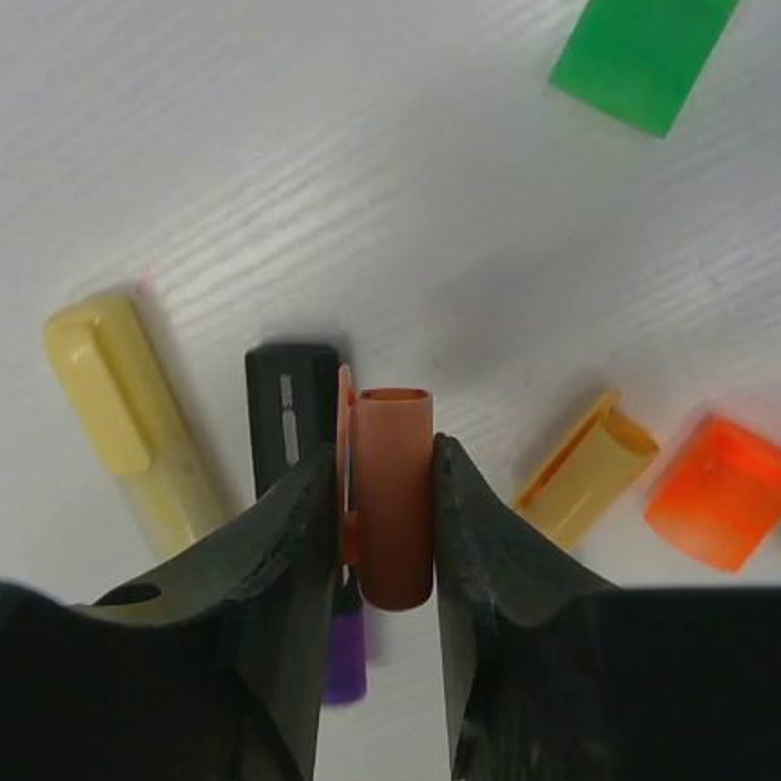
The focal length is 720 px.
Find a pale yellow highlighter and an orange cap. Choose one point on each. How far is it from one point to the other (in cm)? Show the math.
Pale yellow highlighter: at (100, 350), depth ≈ 17.4 cm
Orange cap: at (731, 484), depth ≈ 16.5 cm
Difference across the image ≈ 15.3 cm
Depth difference = 17.4 - 16.5 = 0.9 cm
Distance = sqrt(difference across the image^2 + depth difference^2) = sqrt(15.3^2 + 0.9^2) = 15.3 cm
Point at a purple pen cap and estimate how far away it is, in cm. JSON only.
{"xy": [345, 685], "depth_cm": 20.0}
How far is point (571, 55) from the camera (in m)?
0.14
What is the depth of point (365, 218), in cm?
16.9
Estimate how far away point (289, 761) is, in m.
0.09
